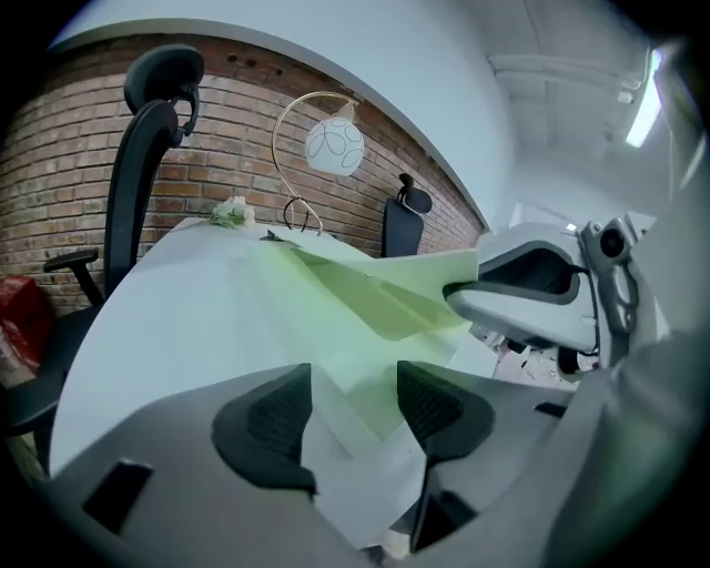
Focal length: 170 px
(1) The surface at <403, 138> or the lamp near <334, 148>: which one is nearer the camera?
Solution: lamp near <334, 148>
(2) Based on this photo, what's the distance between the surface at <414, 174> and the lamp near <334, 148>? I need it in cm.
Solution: 91.9
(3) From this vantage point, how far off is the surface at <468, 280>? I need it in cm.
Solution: 9.1
